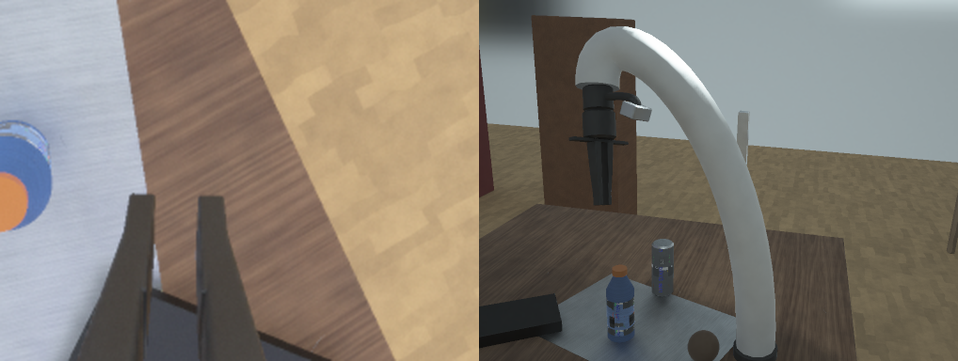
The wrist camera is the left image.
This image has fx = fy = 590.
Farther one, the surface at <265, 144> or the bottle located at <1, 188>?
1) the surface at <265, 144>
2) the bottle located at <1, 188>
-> 1
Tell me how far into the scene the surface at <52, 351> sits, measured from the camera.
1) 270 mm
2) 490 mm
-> 2
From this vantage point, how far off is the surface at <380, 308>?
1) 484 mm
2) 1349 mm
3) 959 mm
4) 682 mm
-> 2
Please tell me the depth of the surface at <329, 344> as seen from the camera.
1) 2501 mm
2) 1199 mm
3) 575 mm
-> 3
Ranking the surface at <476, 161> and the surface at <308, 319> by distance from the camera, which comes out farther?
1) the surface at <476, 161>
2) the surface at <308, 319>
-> 1
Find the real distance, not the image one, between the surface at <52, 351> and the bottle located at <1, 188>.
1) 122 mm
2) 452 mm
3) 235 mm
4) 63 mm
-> 3
